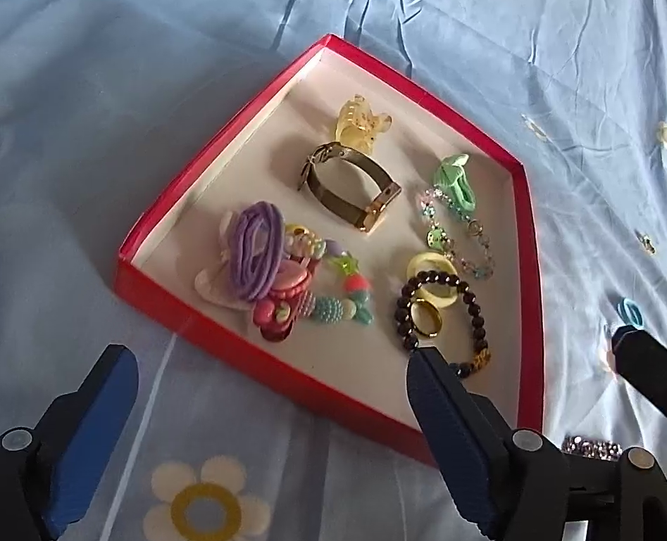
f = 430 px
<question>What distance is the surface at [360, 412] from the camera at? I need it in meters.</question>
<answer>0.160 m</answer>
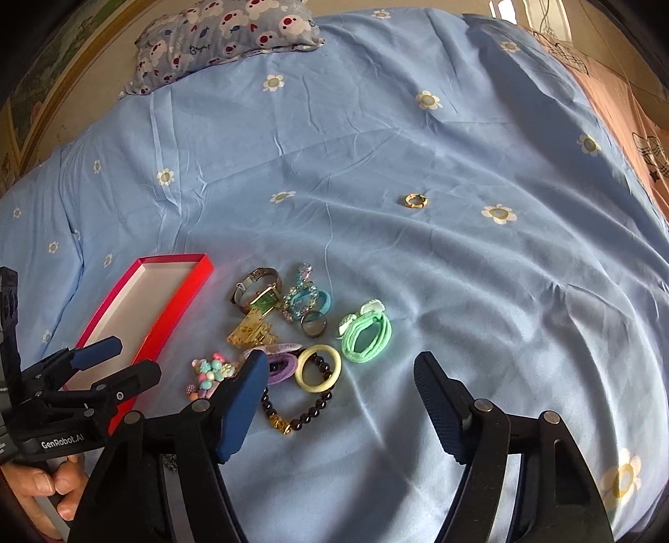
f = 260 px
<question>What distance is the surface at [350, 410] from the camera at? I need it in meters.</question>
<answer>0.156 m</answer>
